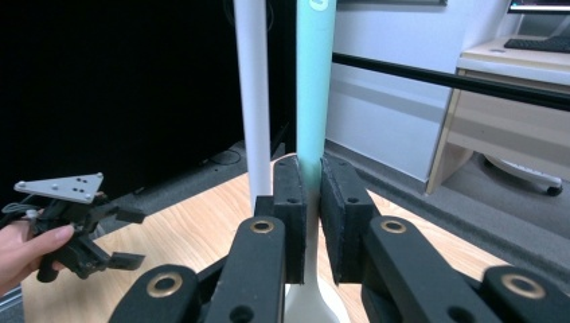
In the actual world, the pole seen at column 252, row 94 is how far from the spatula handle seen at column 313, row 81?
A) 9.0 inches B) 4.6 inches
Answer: B) 4.6 inches
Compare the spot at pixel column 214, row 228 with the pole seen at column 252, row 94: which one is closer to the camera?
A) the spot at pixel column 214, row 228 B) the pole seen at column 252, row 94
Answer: B) the pole seen at column 252, row 94
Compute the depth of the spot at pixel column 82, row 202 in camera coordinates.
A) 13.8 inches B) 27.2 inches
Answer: A) 13.8 inches
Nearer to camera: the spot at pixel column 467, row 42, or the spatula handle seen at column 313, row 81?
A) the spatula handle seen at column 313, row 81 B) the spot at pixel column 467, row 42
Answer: A) the spatula handle seen at column 313, row 81
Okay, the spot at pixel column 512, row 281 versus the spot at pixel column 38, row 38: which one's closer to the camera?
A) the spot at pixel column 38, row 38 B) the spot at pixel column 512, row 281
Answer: B) the spot at pixel column 512, row 281
